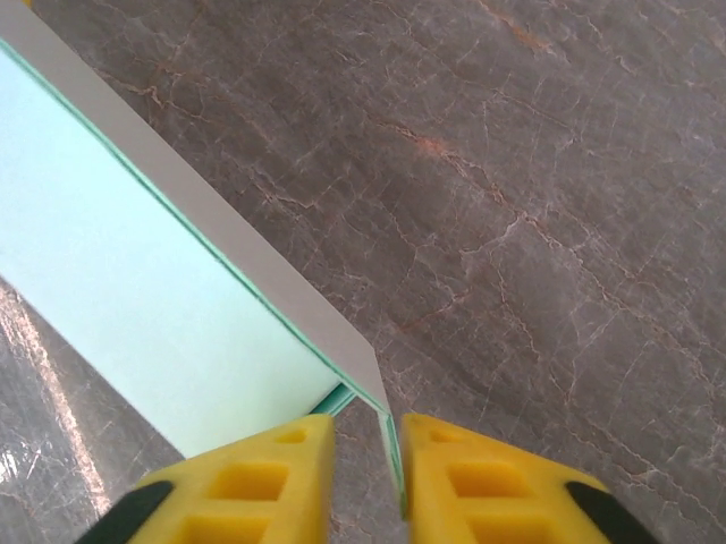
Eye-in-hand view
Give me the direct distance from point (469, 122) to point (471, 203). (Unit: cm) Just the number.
4.9
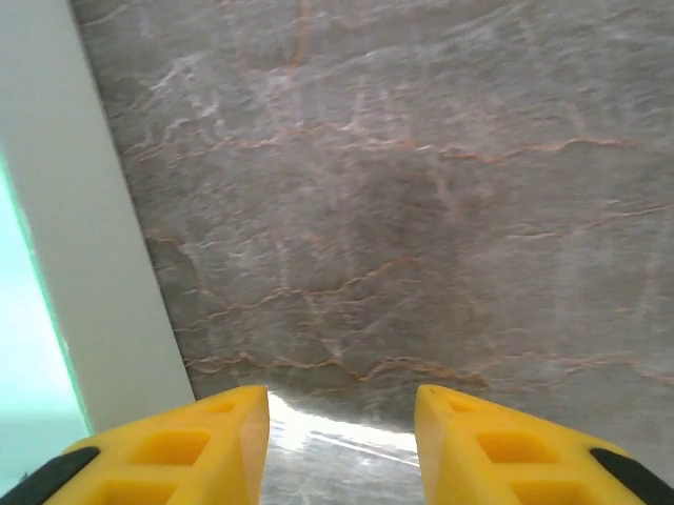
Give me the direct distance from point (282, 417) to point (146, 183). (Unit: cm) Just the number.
7.4
